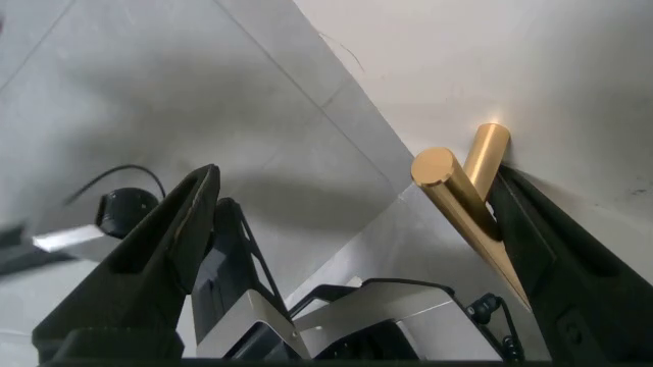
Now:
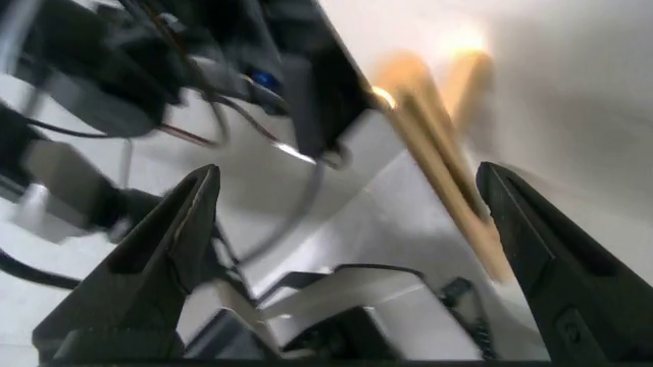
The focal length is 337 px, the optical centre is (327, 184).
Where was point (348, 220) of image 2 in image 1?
[379, 234]
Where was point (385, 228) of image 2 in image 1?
[417, 243]
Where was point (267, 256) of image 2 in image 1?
[298, 268]
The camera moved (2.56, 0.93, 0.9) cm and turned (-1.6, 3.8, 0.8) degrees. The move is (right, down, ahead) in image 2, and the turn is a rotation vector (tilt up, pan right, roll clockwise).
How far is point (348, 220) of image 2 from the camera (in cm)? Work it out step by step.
Same point in image 1: (379, 234)
Lens distortion: small
Corrected for the turn = (379, 234) rotated by (1.6, -3.8, -0.8) degrees = (357, 223)
Parallax in x = 357 − 348 = 9 px, too small to triangulate
Estimated depth ≈ 92.9 cm
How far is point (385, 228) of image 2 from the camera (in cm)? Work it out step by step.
Same point in image 1: (417, 243)
Lens distortion: small
Corrected for the turn = (417, 243) rotated by (1.6, -3.8, -0.8) degrees = (394, 231)
Parallax in x = 394 − 385 = 9 px, too small to triangulate
Estimated depth ≈ 85.6 cm
